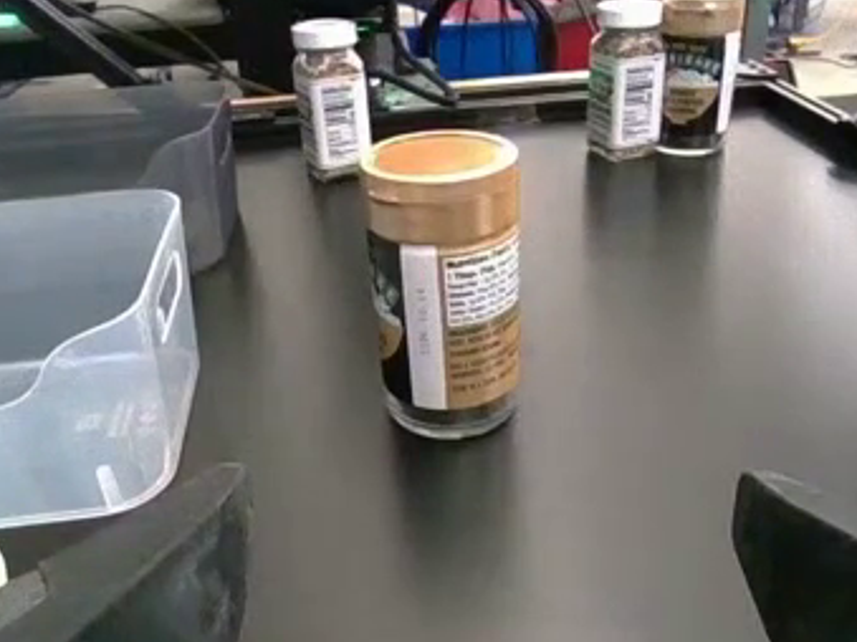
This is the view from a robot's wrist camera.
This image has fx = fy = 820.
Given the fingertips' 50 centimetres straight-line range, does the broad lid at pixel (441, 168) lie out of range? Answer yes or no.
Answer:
no
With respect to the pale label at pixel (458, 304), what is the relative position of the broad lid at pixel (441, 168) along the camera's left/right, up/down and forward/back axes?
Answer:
left by 0.7 centimetres, then up by 4.7 centimetres, then back by 1.5 centimetres
